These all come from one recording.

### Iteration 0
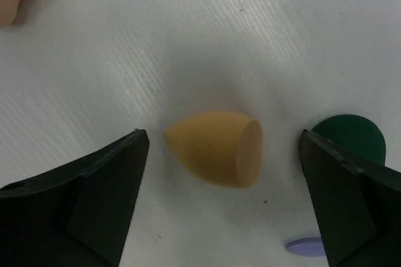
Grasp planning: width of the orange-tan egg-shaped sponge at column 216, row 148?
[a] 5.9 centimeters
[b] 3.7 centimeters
[b]

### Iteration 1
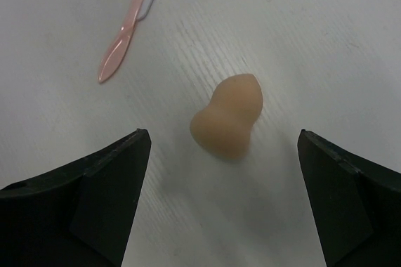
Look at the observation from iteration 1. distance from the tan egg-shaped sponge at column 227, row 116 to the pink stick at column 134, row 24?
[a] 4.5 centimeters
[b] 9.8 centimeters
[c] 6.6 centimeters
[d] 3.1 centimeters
[b]
